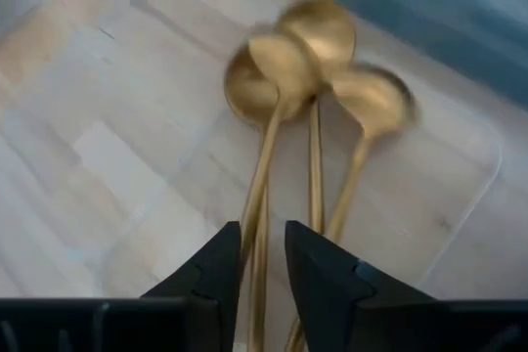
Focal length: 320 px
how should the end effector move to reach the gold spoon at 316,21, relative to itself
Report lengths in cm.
The TCP reaches the gold spoon at 316,21 after a tool-frame translation of 2.4 centimetres right, 7.1 centimetres up and 5.9 centimetres forward.
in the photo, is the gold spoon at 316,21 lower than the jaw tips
No.
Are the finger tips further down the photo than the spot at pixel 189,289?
No.
